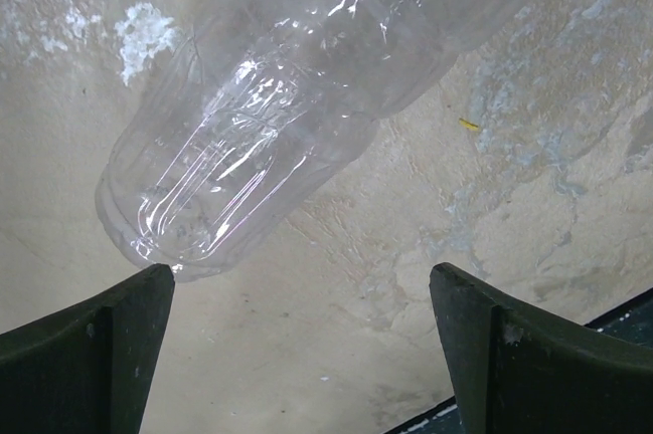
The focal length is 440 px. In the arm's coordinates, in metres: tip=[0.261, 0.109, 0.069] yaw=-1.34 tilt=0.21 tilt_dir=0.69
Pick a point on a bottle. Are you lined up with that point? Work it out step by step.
Bottle: at (311, 55)
Where the gripper would land: (315, 174)
Error right in the picture ≈ -0.002 m
Error up in the picture ≈ 0.054 m
Picture right, in the arm's axes = (cos(yaw), sin(yaw)) = (cos(-1.34), sin(-1.34)) = (0.229, -0.973)
Picture up, in the arm's axes = (-sin(yaw), cos(yaw)) = (0.973, 0.229)
Move = error right * picture right + error up * picture up = -0.002 * (0.229, -0.973) + 0.054 * (0.973, 0.229) = (0.052, 0.014) m
Goal = tip + move = (0.261, 0.109) + (0.052, 0.014) = (0.313, 0.123) m
Length of the move = sqrt(0.052^2 + 0.014^2) = 0.054 m
Lined up (within 0.02 m)? 0.054 >= 0.02, so no
